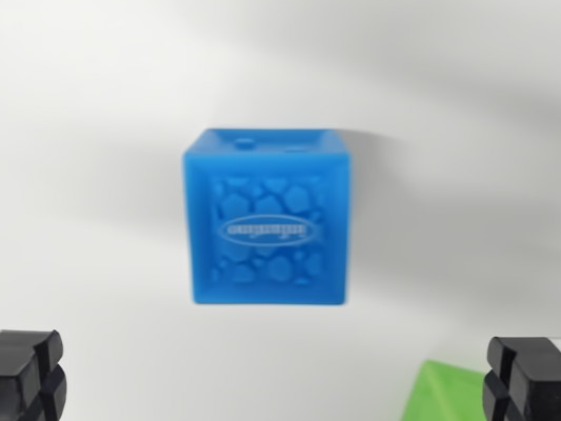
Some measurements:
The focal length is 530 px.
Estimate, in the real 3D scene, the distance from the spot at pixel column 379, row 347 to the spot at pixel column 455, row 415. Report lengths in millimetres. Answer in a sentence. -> Taking depth into account, the spot at pixel column 379, row 347 and the spot at pixel column 455, row 415 are 44 mm apart.
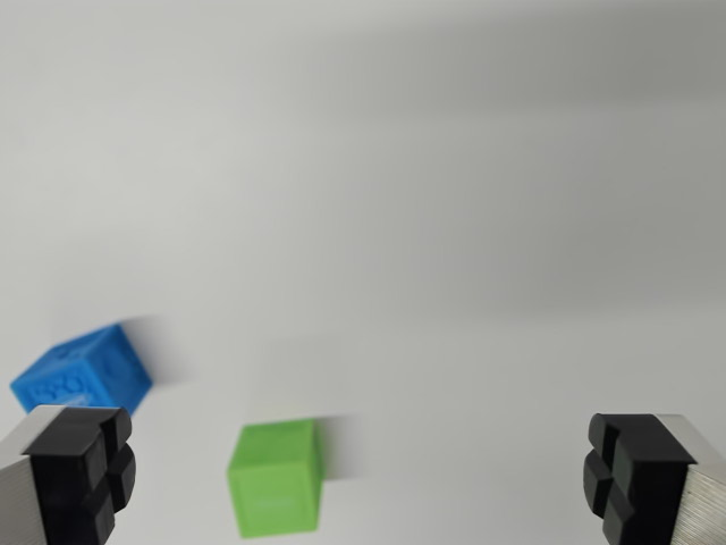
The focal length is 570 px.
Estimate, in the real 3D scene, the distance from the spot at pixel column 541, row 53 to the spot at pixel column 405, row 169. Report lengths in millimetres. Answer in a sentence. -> Taking depth into account, the spot at pixel column 541, row 53 and the spot at pixel column 405, row 169 are 106 mm apart.
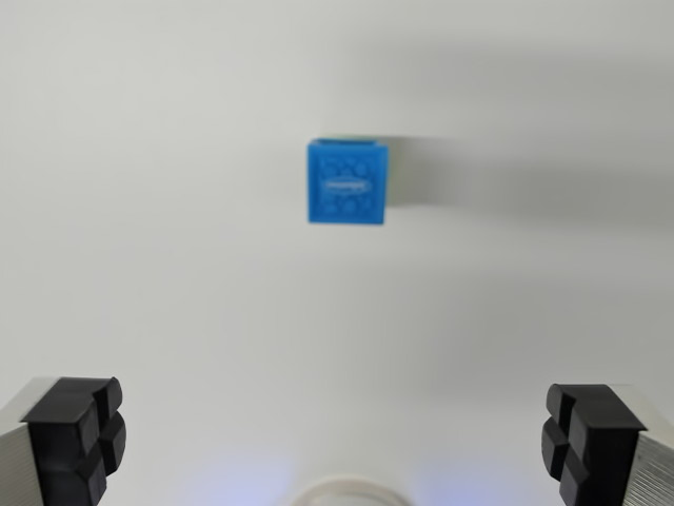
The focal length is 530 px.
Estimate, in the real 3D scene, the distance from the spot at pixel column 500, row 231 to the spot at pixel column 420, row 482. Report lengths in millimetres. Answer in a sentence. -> Taking depth into account, the spot at pixel column 500, row 231 and the spot at pixel column 420, row 482 are 271 mm apart.
